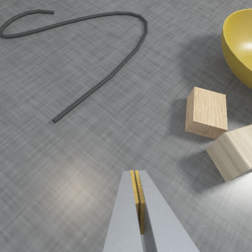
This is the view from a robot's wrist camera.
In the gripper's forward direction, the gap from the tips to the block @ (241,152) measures 10.6 cm.
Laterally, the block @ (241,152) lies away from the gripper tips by 12.3 cm to the right.
